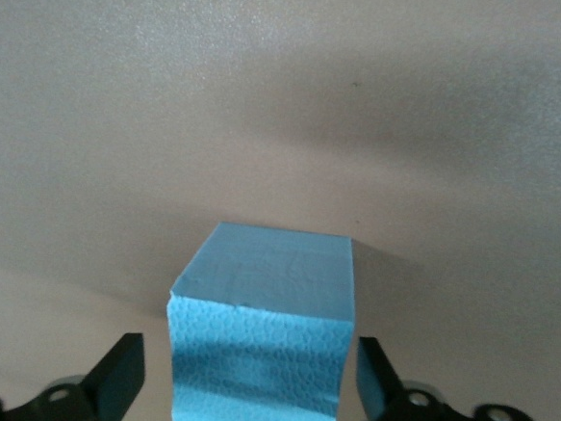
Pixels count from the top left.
Find out if the block at (263, 302) is farther than 0.07 metres from the camera
Format: JSON
Answer: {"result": true}
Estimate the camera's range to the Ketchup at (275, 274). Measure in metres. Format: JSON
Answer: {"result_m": null}
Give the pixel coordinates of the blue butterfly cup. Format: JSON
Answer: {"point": null}
